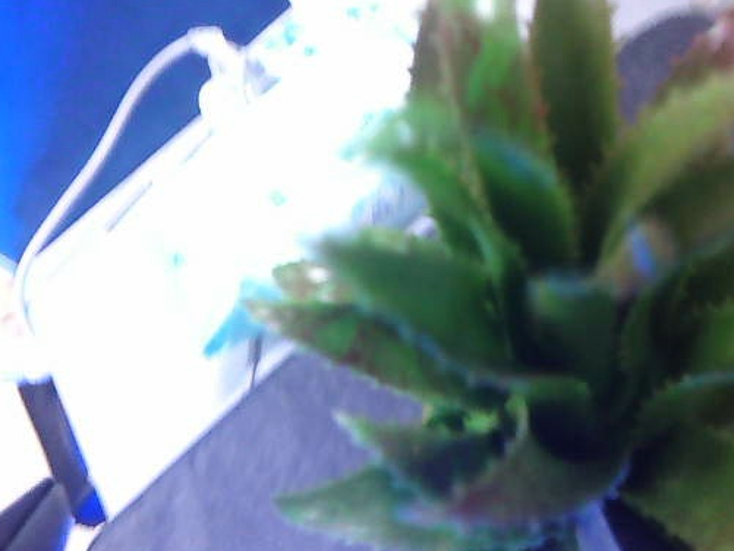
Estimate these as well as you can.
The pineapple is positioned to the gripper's right.
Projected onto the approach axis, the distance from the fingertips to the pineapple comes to 0.9 centimeters.
